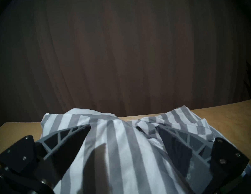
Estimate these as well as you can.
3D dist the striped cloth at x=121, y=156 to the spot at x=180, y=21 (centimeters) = 77.8
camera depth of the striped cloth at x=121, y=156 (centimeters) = 12.7
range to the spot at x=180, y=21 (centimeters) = 54.8
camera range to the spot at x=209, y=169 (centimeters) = 4.3
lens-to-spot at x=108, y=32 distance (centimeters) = 63.7
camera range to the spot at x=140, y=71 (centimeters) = 73.4
